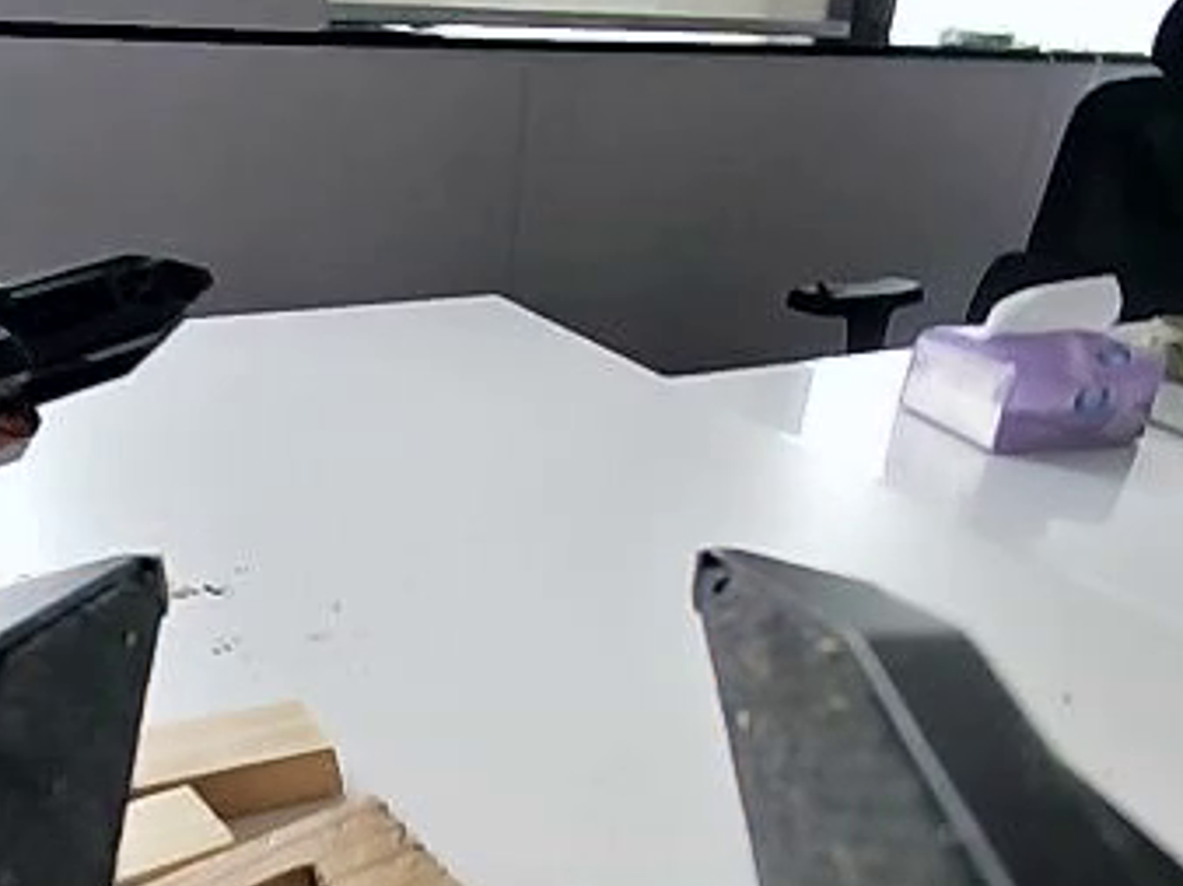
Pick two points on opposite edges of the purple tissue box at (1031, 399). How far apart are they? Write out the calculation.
Real span ≈ 7.4 cm
Edge pixels: (1030, 451), (1033, 335)
Span in pixels = √((1033 − 1030)² + (451 − 335)²) = 116 px
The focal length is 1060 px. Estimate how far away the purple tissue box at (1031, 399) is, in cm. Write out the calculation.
Distance from the camera = focal length × real span ÷ span in pixels = 1060 × 7.4 ÷ 116 = 67.6 cm
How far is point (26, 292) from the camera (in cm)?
30.9
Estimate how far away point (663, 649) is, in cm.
45.6
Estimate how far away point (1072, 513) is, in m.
0.607
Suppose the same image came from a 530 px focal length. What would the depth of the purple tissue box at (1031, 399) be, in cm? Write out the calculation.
Distance from the camera = focal length × real span ÷ span in pixels = 530 × 7.4 ÷ 116 = 33.8 cm
